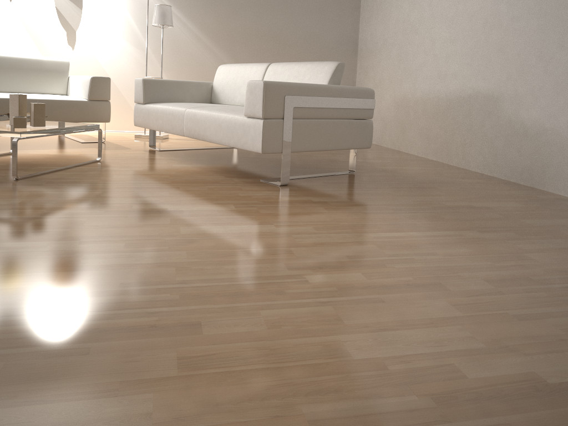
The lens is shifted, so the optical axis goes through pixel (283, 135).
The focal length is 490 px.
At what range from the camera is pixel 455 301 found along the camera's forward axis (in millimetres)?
1271

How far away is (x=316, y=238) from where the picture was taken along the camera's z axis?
5.79ft

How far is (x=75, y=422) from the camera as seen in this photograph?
0.75 metres

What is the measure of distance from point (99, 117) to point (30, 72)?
2.71 ft

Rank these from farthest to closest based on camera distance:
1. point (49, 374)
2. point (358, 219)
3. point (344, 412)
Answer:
point (358, 219) > point (49, 374) > point (344, 412)

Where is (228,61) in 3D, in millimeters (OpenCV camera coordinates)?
(-628, -836, 5531)

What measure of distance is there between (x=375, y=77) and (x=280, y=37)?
3.90 feet

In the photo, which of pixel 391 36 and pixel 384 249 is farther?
pixel 391 36

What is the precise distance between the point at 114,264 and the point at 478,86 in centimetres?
304

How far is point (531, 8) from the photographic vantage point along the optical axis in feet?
10.2

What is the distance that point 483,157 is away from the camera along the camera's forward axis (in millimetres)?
3540

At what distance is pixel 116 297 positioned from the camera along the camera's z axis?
1.20 meters

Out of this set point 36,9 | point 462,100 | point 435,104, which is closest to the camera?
point 462,100

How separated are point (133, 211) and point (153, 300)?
2.90 feet

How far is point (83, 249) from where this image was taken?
1.53 m

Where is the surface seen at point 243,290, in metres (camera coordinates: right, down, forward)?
(-0.11, 0.41, 1.27)

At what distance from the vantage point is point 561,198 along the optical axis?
274cm

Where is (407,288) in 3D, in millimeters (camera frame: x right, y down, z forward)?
(340, 423, 1340)

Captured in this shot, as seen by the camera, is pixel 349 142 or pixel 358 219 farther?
pixel 349 142

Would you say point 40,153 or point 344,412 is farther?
point 40,153

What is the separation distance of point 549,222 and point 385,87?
3.10 meters

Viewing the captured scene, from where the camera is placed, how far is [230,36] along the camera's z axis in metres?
5.51

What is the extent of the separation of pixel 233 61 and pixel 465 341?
476 centimetres
